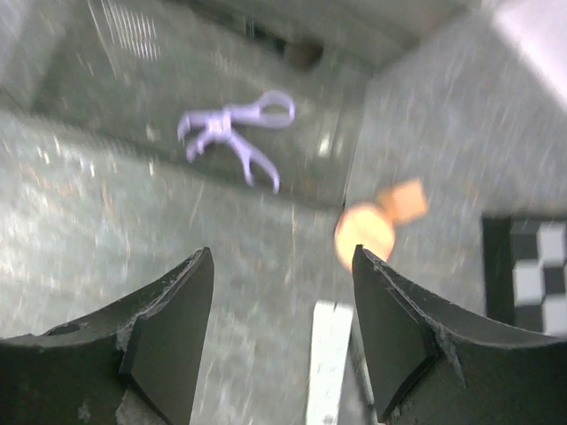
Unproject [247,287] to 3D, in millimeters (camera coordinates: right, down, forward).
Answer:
(-30, 62, 316)

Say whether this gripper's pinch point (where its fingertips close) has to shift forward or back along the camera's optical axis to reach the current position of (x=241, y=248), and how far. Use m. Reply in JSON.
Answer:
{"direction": "forward", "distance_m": 0.168}

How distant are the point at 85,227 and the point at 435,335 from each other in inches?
10.79

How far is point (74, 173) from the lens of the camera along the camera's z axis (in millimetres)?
282

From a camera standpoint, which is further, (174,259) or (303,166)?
(303,166)

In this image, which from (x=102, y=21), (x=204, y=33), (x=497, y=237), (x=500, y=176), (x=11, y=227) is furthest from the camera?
(x=500, y=176)

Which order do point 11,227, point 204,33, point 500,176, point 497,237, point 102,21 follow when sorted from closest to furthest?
point 11,227, point 102,21, point 204,33, point 497,237, point 500,176

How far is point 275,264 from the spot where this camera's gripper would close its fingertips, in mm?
178

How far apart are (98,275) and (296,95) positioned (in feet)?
0.723

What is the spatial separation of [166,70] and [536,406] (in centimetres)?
32.2

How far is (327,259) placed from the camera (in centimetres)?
34.1

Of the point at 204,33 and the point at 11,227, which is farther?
the point at 204,33

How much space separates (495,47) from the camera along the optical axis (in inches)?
16.85

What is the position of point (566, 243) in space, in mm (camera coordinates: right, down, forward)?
(291, 32, 387)

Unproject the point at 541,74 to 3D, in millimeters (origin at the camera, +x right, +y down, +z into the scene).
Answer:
(307, -164, 449)

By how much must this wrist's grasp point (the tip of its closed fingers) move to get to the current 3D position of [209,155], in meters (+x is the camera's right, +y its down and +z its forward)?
(-0.060, -0.064, 0.164)

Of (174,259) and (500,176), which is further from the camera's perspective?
(500,176)

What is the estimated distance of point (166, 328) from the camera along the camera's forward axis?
90mm

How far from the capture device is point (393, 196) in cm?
33.6

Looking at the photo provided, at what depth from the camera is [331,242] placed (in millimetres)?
344

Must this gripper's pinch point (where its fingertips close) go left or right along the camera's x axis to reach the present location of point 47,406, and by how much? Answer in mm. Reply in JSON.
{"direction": "left", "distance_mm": 32}

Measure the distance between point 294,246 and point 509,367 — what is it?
0.938ft

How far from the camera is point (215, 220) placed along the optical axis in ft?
1.024

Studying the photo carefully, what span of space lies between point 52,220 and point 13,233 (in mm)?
26

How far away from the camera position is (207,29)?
1.056 feet

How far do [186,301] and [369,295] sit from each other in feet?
0.182

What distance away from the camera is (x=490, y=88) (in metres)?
0.420
